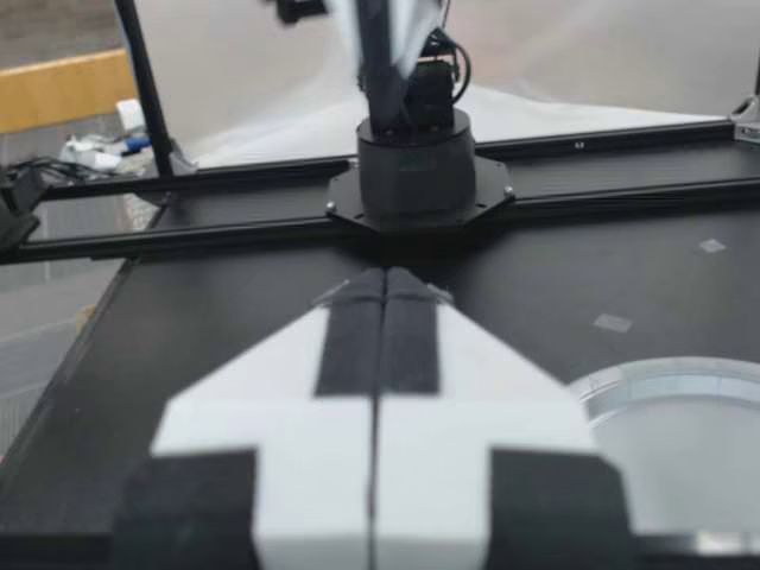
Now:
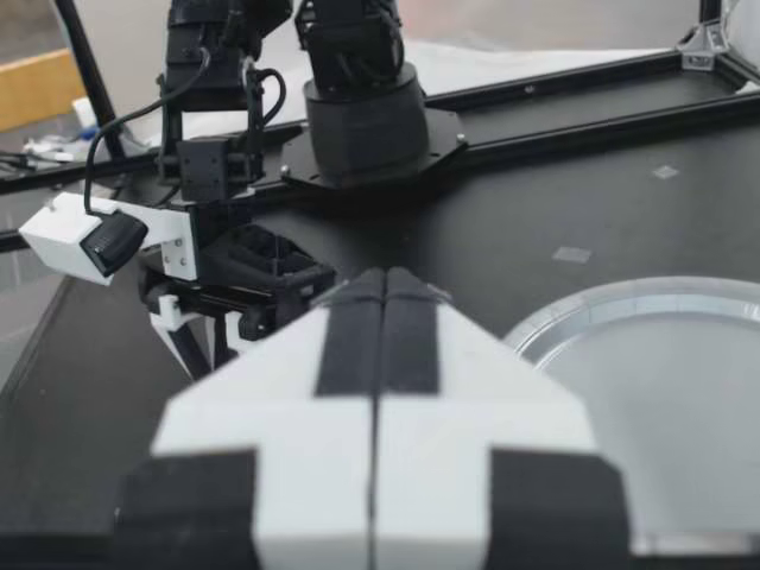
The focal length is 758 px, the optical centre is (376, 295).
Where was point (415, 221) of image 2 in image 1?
[456, 271]
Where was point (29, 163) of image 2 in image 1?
[78, 172]
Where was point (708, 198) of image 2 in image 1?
[754, 279]
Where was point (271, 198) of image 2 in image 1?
[314, 233]
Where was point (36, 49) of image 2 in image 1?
[87, 48]
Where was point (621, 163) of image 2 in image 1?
[668, 232]
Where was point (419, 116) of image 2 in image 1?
[469, 166]
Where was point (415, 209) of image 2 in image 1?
[457, 259]
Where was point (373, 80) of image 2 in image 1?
[427, 127]
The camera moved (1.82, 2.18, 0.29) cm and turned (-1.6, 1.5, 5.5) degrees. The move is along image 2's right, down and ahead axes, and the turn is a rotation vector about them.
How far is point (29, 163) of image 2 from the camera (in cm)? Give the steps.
Same point in image 1: (78, 172)
Lens distortion: small
Corrected for the turn = (78, 172) rotated by (1.6, -1.5, -5.5) degrees = (42, 179)
Shift in y = 179 - 163 = 16 px
Pixels from centre = 179 - 295 = -116 px
Depth = (focal length · move down - pixels from centre · move ahead) / shift = (758 · 2.18 - (-116) · 0.29) / 16 = (1652.44 - (-33.64)) / 16 = 1686.08 / 16 = 105.4 cm
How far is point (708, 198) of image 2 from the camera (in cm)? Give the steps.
Same point in image 1: (754, 279)
Lens distortion: small
Corrected for the turn = (754, 279) rotated by (1.6, -1.5, -5.5) degrees = (726, 223)
Shift in y = 223 - 198 = 25 px
Pixels from centre = 223 - 295 = -72 px
Depth = (focal length · move down - pixels from centre · move ahead) / shift = (758 · 2.18 - (-72) · 0.29) / 25 = (1652.44 - (-20.88)) / 25 = 1673.32 / 25 = 66.9 cm
